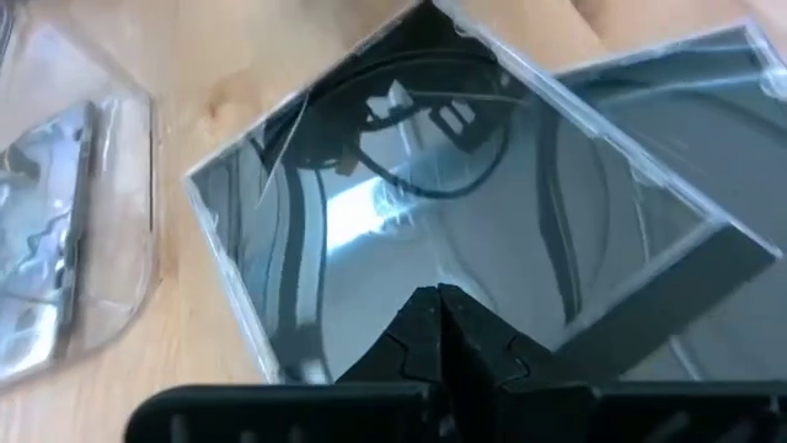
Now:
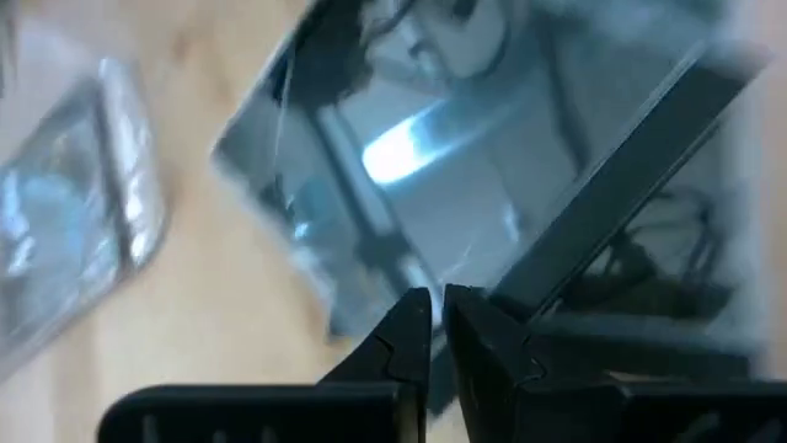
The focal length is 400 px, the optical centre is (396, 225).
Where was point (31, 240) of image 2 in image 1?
out of view
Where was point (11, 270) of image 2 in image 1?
out of view
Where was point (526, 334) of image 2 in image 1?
on the gripper
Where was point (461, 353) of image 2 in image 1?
on the gripper
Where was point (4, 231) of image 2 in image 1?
out of view
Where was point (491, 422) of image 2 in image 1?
on the gripper
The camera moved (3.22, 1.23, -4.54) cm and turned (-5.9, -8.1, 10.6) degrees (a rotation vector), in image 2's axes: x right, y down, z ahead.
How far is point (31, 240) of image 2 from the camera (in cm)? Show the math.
In image 1: out of view, so can't triangulate
Depth: about 26.3 cm
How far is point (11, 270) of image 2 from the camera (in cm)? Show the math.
In image 1: out of view, so can't triangulate
Depth: about 27.0 cm
